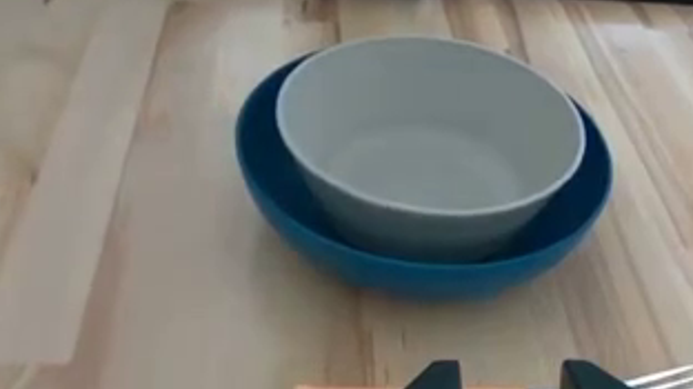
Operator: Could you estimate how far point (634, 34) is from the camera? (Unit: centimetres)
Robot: 64.2 centimetres
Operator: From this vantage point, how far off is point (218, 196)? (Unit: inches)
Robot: 17.8 inches
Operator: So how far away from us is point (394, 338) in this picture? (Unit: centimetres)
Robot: 36.8 centimetres
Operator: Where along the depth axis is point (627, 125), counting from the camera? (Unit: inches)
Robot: 20.8 inches
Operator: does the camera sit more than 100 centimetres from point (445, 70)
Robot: No
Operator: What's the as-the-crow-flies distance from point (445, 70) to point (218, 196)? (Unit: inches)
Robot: 6.3 inches
